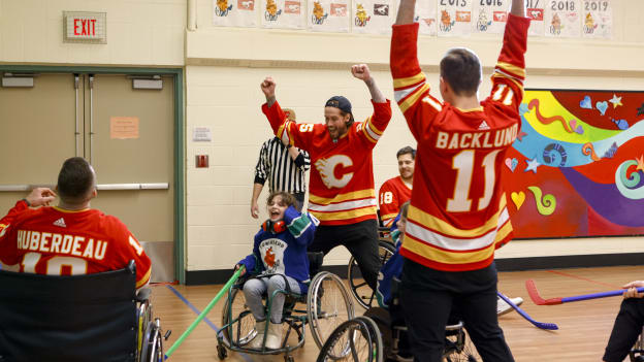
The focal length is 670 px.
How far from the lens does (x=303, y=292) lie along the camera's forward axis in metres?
3.53

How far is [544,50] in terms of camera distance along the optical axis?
21.6ft

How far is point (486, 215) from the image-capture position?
2070 mm

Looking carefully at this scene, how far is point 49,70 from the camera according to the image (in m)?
5.69

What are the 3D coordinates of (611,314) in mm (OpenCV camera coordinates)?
(2066, 950, 4797)

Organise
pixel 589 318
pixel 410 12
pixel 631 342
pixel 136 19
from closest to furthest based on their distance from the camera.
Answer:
pixel 410 12 → pixel 631 342 → pixel 589 318 → pixel 136 19

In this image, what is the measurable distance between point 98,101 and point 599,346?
4376 millimetres

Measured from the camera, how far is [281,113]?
12.5ft

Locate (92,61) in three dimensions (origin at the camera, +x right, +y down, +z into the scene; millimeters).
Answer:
(-1935, -1009, 5664)

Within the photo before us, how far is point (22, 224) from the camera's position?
2205mm

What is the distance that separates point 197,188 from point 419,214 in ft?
13.6

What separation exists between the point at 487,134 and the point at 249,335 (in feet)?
7.26

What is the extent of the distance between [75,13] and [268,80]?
2850 mm

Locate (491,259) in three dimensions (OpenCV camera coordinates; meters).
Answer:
(0.53, 0.25, 2.11)

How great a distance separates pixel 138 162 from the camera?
596cm

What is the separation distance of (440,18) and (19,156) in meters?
3.99

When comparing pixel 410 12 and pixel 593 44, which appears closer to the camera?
pixel 410 12

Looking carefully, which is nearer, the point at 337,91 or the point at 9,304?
the point at 9,304

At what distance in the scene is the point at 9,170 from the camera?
5.71m

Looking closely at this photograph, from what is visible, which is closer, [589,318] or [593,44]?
[589,318]

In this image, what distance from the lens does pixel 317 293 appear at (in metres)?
3.44

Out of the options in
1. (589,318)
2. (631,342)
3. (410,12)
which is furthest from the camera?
(589,318)

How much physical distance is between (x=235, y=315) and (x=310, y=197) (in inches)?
38.7
